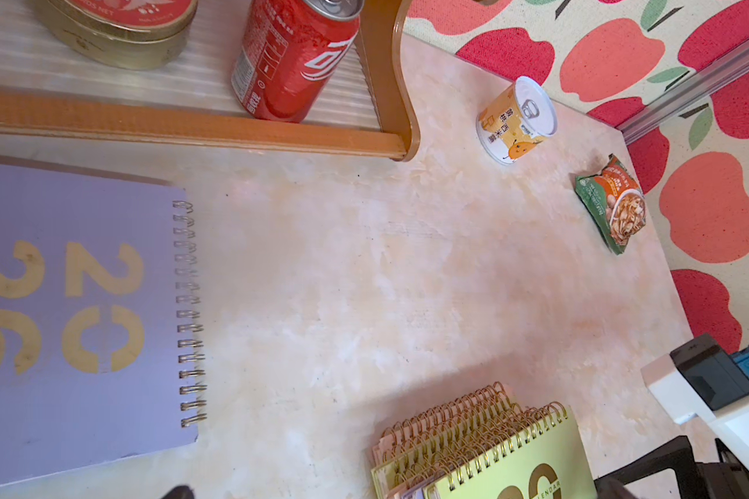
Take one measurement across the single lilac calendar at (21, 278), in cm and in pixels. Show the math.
Actual span ≈ 14.8 cm
Opposite edges: (21, 167), (21, 481)
Span in pixels = 481 − 167 = 314 px
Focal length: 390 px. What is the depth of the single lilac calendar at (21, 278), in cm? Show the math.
Distance = focal length × actual span ÷ span in pixels = 390 × 14.8 ÷ 314 = 18.4 cm
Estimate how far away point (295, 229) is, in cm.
30.6
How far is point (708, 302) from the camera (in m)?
0.689
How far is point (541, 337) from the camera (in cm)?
43.0
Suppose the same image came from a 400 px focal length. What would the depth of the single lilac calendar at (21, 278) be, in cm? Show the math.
Distance = focal length × actual span ÷ span in pixels = 400 × 14.8 ÷ 314 = 18.9 cm
